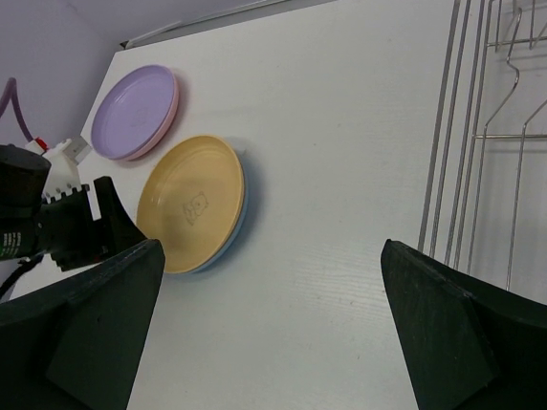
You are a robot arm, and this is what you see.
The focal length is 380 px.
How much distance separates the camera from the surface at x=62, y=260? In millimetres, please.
439 millimetres or so.
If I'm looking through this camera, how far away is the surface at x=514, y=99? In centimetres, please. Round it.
It's 37 centimetres away.
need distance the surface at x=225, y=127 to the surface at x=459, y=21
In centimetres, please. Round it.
Around 34 centimetres.
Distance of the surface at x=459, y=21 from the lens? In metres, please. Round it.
That's 0.44 metres.
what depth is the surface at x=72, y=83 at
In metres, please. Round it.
The depth is 0.84 metres.
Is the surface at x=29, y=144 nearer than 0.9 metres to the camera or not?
Yes
